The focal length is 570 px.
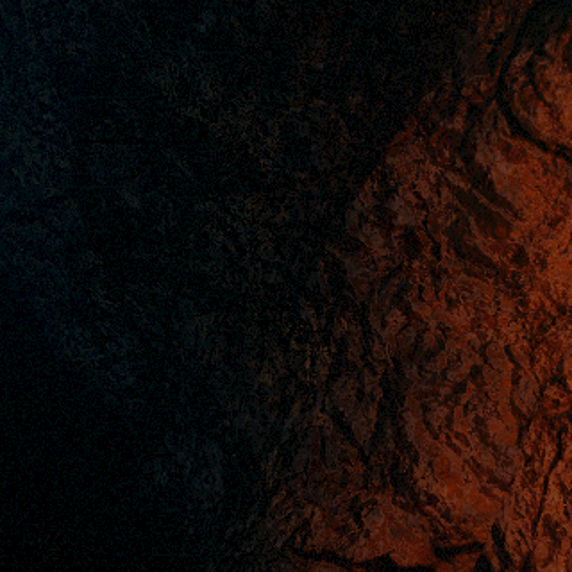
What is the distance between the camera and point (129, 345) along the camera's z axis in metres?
4.76

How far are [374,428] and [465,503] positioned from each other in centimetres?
62

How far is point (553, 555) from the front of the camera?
2515 millimetres

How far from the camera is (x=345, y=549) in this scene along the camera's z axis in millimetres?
2931

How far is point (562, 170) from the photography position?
9.75 ft

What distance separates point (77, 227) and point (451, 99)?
3.51 metres

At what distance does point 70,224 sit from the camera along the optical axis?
17.6 ft

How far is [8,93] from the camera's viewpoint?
5730 millimetres

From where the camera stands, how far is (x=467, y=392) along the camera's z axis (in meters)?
2.96

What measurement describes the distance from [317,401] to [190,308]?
1.46 metres

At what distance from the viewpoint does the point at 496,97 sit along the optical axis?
126 inches

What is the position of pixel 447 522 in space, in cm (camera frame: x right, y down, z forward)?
(81, 120, 281)

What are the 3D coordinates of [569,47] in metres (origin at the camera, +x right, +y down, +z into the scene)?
(1.41, -1.17, 2.99)

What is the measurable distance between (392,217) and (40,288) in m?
3.67

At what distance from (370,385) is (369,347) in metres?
0.23

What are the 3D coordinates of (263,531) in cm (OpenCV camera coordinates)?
(-13, 143, 319)

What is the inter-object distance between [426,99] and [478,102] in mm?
336

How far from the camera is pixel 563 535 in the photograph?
8.23 ft
